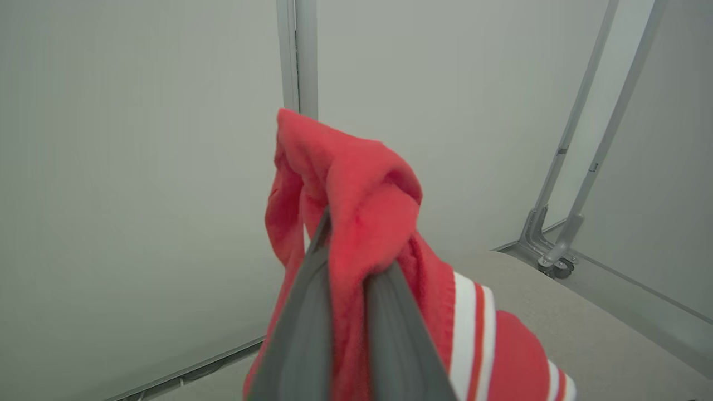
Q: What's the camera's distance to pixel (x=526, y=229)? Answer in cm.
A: About 114.8 centimetres
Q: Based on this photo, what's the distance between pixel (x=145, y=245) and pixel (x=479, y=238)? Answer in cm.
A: About 100.6 centimetres
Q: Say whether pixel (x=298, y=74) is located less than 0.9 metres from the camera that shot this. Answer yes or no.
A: Yes
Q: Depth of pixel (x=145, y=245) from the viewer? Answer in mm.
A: About 507 millimetres
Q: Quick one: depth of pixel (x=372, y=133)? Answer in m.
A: About 0.616 metres
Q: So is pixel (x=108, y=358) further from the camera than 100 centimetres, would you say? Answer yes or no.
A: No
